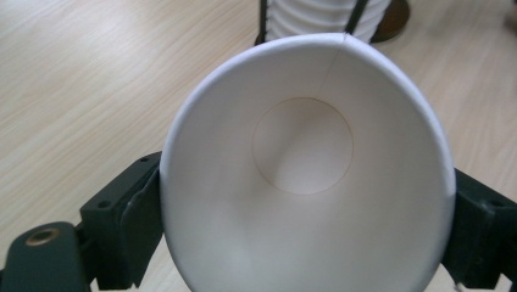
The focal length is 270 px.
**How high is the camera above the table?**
about 192 millimeters

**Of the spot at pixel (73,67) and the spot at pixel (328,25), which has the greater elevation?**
the spot at pixel (328,25)

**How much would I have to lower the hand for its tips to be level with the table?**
about 88 millimeters

